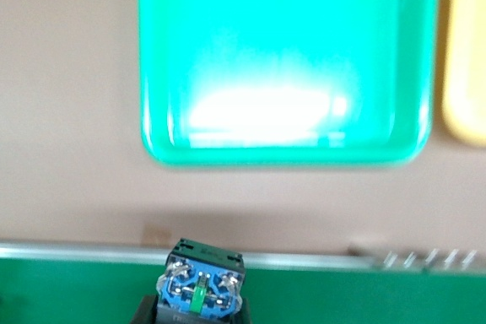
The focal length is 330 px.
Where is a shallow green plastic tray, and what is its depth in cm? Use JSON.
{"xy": [283, 150], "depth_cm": 29.4}
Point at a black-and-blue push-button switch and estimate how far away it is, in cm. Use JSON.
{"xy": [197, 299], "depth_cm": 13.1}
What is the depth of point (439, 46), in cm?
28.3
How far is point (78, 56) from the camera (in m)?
0.314
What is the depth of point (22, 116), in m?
0.323
